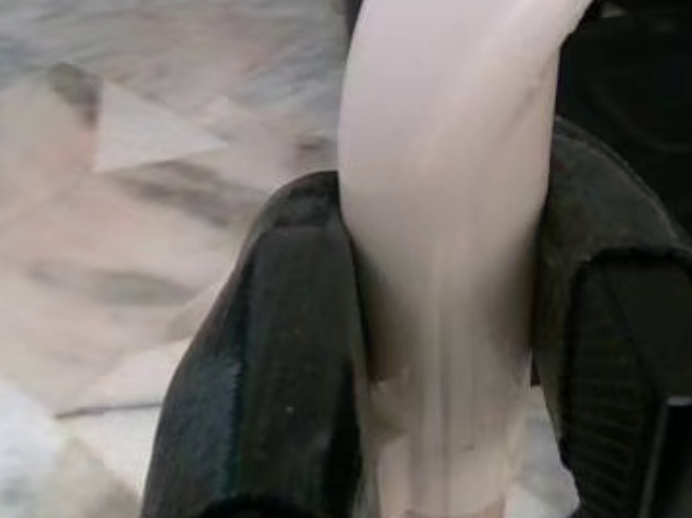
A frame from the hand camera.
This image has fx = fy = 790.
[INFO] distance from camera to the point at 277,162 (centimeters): 114.6
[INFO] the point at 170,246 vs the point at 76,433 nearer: point at 76,433
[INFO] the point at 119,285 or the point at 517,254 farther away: point at 119,285
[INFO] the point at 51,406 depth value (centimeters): 89.4
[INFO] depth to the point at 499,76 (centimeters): 6.1
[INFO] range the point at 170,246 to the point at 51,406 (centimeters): 25.2
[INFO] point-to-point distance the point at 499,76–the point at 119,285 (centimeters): 98.5
